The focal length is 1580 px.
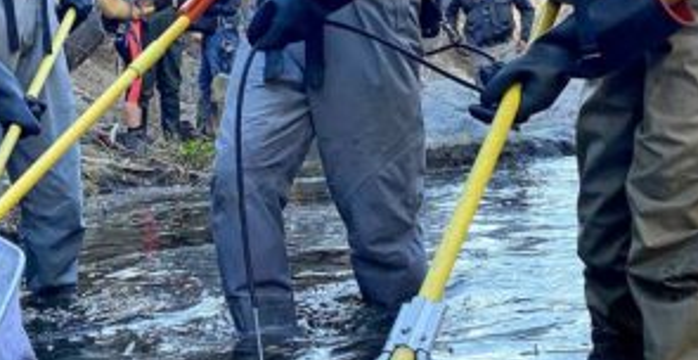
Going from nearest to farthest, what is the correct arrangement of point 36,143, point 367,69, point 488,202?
point 367,69, point 36,143, point 488,202

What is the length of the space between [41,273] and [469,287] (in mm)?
1517

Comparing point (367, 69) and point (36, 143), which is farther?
point (36, 143)

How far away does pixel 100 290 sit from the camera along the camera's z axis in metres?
6.07

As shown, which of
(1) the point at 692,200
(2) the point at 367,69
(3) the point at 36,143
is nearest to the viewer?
(1) the point at 692,200

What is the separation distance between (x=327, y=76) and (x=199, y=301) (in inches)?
58.7

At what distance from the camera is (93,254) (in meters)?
7.16

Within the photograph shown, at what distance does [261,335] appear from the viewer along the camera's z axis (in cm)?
463

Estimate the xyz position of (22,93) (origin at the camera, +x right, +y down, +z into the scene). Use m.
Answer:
(-1.06, -0.28, 5.06)

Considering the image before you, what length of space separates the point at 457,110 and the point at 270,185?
784cm

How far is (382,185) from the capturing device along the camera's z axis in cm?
453

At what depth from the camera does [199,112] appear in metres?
15.3

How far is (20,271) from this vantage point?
170 inches

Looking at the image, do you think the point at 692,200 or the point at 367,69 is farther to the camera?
the point at 367,69

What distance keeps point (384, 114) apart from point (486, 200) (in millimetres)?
4442

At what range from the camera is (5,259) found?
450 centimetres

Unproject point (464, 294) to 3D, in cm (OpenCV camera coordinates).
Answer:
(40, 40, 554)

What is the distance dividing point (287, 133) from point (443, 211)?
381 cm

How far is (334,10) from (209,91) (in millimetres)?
11017

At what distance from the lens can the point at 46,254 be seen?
5486 millimetres

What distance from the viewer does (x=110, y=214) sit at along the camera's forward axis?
28.9ft

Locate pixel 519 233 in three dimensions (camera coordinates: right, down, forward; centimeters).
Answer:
(76, 24, 715)

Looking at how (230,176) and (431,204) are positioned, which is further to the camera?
(431,204)
